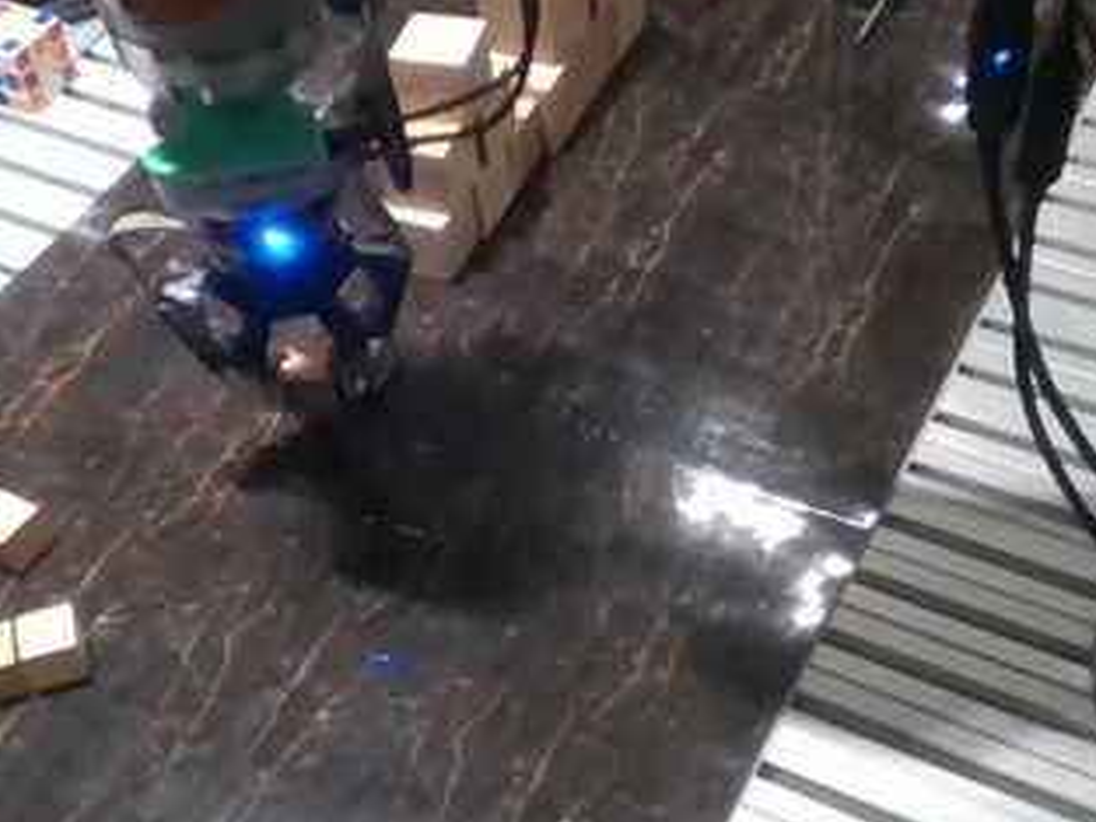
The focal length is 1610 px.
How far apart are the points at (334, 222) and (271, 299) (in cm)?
5.9
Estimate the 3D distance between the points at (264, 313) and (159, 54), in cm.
19.1
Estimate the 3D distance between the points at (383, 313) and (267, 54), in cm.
20.9
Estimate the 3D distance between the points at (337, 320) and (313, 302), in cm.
2.2
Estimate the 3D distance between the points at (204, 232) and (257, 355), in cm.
10.1
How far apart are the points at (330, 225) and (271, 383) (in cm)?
12.7
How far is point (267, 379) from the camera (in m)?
0.921
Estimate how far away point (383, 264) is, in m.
0.887
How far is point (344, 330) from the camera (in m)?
0.906
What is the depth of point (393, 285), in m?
0.889
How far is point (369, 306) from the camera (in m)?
0.924
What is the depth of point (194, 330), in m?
0.879
